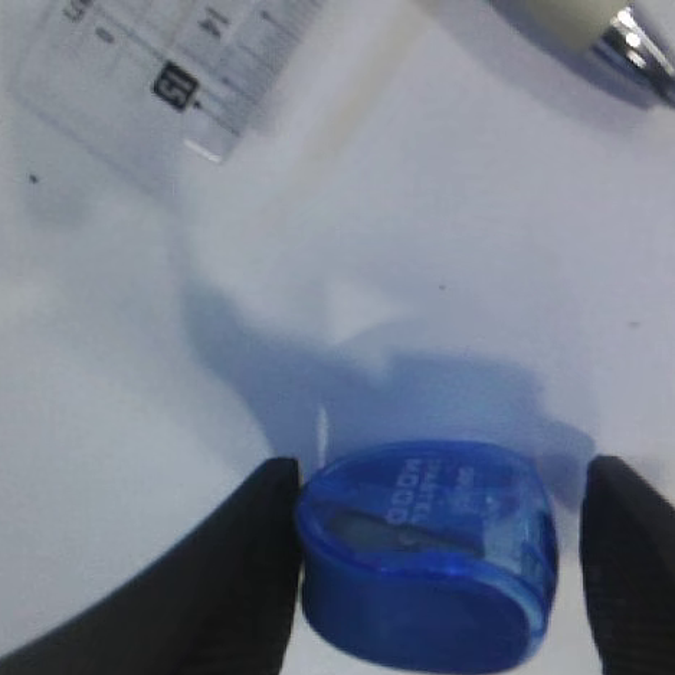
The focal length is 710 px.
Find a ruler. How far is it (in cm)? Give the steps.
Pixel: (131, 75)
Endpoints: (17, 84), (272, 84)
Apparent span = 272 - 17 = 255 px
Actual span: about 3.9 cm
Depth = focal length * actual span / apparent span = 710 * 3.9 / 255 = 10.9 cm
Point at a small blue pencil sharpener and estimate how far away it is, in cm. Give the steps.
Pixel: (429, 536)
Endpoints: (305, 558), (556, 558)
Apparent span = 556 - 305 = 251 px
Actual span: about 3.5 cm
Depth = focal length * actual span / apparent span = 710 * 3.5 / 251 = 9.9 cm
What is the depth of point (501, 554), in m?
0.092
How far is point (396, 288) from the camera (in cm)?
11.4
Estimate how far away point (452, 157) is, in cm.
10.7
